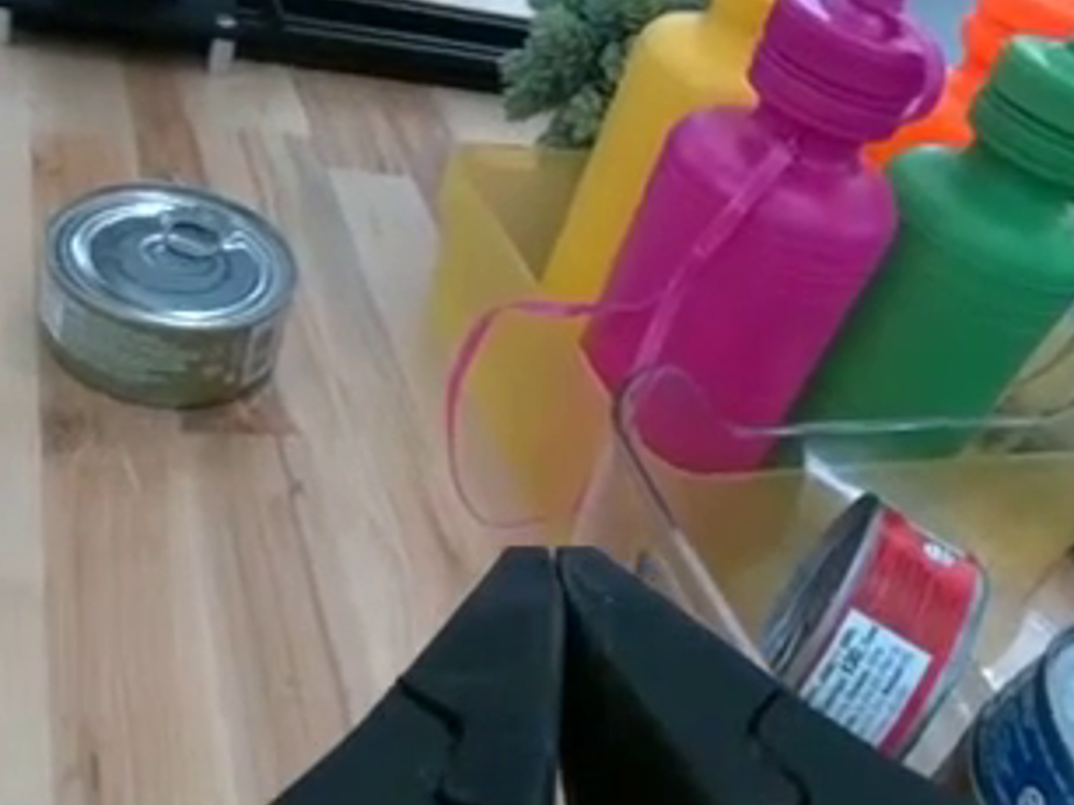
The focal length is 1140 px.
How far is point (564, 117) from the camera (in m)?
0.481
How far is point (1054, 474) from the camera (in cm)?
39.3
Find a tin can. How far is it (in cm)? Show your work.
Pixel: (169, 267)
Edge pixels: (43, 275), (284, 315)
Size in pixels = √((284 - 43)² + (315 - 275)²) = 244 px
Physical size ≈ 7.8 cm
Depth = focal length · physical size / size in pixels = 1140 · 7.8 / 244 = 36.4 cm
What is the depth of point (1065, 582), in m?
0.447
